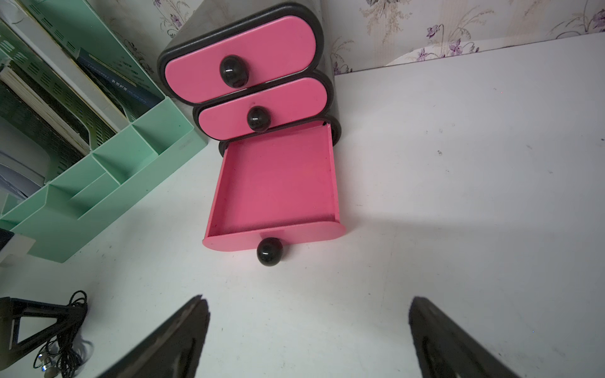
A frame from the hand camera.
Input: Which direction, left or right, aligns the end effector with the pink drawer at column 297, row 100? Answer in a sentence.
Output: Relative to the end effector, the pink drawer at column 297, row 100 falls on the left.
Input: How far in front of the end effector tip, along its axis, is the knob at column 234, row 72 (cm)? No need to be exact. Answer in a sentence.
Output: Along where the gripper points, the separation between its tips and the knob at column 234, row 72 is 19 cm.
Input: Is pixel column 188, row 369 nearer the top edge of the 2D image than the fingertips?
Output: No.
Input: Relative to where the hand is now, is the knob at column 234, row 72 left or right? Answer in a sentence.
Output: To reach the knob at column 234, row 72, the hand has to go left.
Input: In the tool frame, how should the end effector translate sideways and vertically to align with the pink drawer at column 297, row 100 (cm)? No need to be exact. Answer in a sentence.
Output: It's 1 cm to the left and 6 cm up in the gripper's frame.
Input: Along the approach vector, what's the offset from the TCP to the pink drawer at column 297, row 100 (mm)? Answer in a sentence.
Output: Along the tool axis, the pink drawer at column 297, row 100 sits beyond the tool tip by 225 mm.
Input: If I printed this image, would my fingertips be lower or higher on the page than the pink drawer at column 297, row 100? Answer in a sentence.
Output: In the image, the fingertips appear lower than the pink drawer at column 297, row 100.
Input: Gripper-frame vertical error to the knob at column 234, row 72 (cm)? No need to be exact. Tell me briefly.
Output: Shift 9 cm up.
